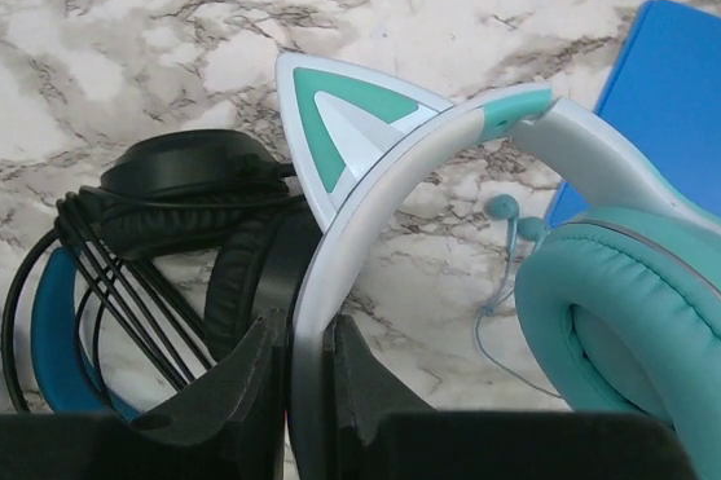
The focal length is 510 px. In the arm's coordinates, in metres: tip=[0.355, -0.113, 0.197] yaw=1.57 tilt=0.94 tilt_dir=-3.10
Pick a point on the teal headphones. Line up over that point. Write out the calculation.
Teal headphones: pixel (629, 293)
Going straight down, the gripper lands at: (310, 325)
Gap right in the picture ≈ 0.086 m
Gap up in the picture ≈ 0.010 m
Picture right, in the arm's axes = (cos(yaw), sin(yaw)) = (cos(1.57), sin(1.57)) = (0.001, 1.000)
Picture up, in the arm's axes = (-sin(yaw), cos(yaw)) = (-1.000, 0.001)
Move = gap right * picture right + gap up * picture up = 0.086 * (0.001, 1.000) + 0.010 * (-1.000, 0.001) = (-0.010, 0.086) m
Target = tip + move = (0.355, -0.113) + (-0.010, 0.086) = (0.345, -0.027) m
Length of the move = sqrt((-0.010)^2 + 0.086^2) = 0.087 m
Lined up before moving (within 0.02 m)? 0.087 >= 0.02, so no
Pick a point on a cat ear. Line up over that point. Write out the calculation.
Cat ear: pixel (347, 113)
Going straight down, the gripper lands at: (310, 325)
Gap right in the picture ≈ 0.011 m
Gap up in the picture ≈ 0.061 m
Picture right, in the arm's axes = (cos(yaw), sin(yaw)) = (cos(1.57), sin(1.57)) = (0.001, 1.000)
Picture up, in the arm's axes = (-sin(yaw), cos(yaw)) = (-1.000, 0.001)
Move = gap right * picture right + gap up * picture up = 0.011 * (0.001, 1.000) + 0.061 * (-1.000, 0.001) = (-0.061, 0.011) m
Target = tip + move = (0.355, -0.113) + (-0.061, 0.011) = (0.294, -0.102) m
Length of the move = sqrt((-0.061)^2 + 0.011^2) = 0.062 m
Lined up before moving (within 0.02 m)? 0.062 >= 0.02, so no
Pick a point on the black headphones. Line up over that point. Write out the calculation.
Black headphones: pixel (201, 189)
Going straight down, the gripper lands at: (310, 325)
Gap right in the picture ≈ -0.060 m
Gap up in the picture ≈ 0.059 m
Picture right, in the arm's axes = (cos(yaw), sin(yaw)) = (cos(1.57), sin(1.57)) = (0.001, 1.000)
Picture up, in the arm's axes = (-sin(yaw), cos(yaw)) = (-1.000, 0.001)
Move = gap right * picture right + gap up * picture up = -0.060 * (0.001, 1.000) + 0.059 * (-1.000, 0.001) = (-0.059, -0.060) m
Target = tip + move = (0.355, -0.113) + (-0.059, -0.060) = (0.296, -0.173) m
Length of the move = sqrt((-0.059)^2 + (-0.060)^2) = 0.084 m
Lined up before moving (within 0.02 m)? 0.084 >= 0.02, so no
